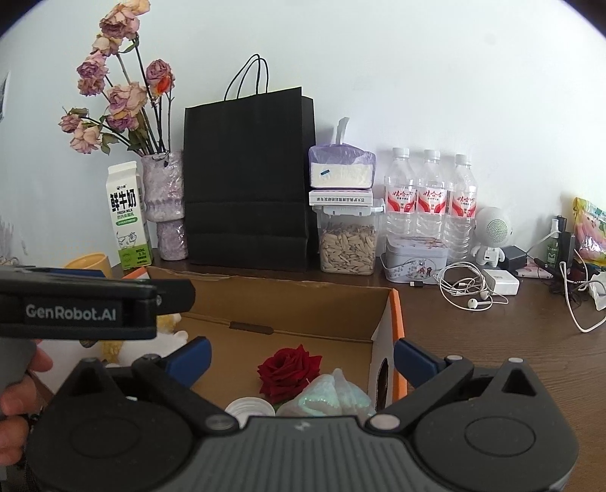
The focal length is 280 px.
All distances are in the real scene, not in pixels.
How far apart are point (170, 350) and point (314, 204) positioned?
29.4 cm

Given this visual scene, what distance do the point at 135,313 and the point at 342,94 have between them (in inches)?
21.70

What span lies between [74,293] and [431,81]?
2.041 feet

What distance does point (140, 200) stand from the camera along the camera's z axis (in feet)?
1.697

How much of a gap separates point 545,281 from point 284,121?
60.7 centimetres

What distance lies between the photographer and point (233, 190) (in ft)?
1.617

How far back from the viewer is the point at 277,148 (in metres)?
0.442

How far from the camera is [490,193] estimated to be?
48.0 centimetres

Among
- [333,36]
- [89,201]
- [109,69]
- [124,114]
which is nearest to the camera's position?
[124,114]

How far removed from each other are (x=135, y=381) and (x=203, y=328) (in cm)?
27.8

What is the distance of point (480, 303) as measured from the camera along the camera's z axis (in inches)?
14.33

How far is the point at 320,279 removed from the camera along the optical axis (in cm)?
48.1

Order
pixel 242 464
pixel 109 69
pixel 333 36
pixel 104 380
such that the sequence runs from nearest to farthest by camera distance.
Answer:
pixel 242 464 → pixel 104 380 → pixel 333 36 → pixel 109 69

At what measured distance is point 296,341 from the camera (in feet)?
1.036

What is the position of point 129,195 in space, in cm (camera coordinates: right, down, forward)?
(-36.6, -16.5, 49.6)

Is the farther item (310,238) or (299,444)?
(310,238)

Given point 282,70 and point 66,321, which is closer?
point 66,321

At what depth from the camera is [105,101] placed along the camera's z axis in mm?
573

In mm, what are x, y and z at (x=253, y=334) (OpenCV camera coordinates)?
(-59, 73, 329)

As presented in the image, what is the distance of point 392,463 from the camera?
42 mm

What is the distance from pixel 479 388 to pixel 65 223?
4.082 ft

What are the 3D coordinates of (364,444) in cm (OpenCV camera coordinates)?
(1.2, 3.5, 4.9)

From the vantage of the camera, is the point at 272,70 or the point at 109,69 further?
the point at 109,69
